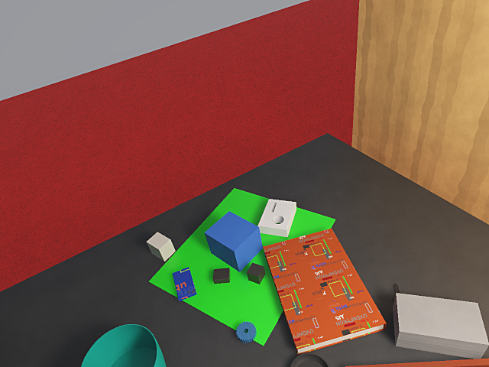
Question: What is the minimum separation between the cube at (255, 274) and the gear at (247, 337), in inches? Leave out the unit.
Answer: 3

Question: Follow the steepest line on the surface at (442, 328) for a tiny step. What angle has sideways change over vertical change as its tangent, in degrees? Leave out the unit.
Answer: 90

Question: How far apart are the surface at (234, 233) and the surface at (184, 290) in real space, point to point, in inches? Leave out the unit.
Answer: 5

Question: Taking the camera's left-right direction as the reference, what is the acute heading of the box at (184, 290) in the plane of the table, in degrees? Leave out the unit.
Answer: 70

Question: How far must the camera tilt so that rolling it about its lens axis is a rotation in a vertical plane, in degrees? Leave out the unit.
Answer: 39

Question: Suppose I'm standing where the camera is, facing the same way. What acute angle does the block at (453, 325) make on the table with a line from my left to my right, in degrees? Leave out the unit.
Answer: 14

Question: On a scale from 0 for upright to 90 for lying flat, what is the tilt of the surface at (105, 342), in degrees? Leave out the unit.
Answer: 3

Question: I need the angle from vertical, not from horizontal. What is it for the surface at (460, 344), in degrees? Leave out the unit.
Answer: 1

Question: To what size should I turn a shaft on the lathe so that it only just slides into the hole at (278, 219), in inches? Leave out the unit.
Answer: 1

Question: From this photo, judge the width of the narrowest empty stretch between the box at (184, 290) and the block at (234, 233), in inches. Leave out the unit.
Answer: 2

